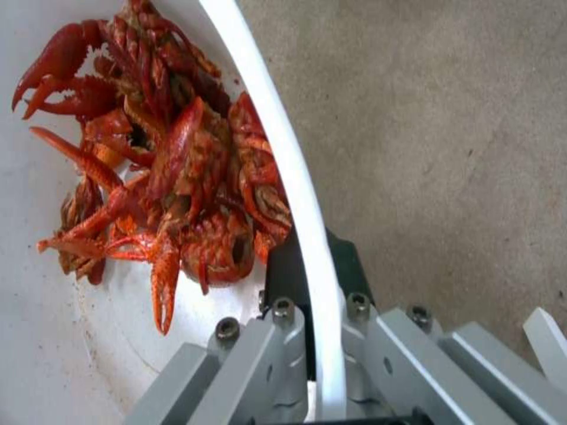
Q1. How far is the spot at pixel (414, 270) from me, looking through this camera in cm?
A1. 70 centimeters

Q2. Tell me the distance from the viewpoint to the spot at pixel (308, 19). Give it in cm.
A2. 67 centimeters

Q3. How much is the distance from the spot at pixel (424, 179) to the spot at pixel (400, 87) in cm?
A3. 17 centimeters

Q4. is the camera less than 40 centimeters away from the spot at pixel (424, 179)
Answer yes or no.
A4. No

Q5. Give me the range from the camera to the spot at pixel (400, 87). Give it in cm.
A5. 64 centimeters

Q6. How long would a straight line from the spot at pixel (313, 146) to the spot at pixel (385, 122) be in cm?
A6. 18 centimeters

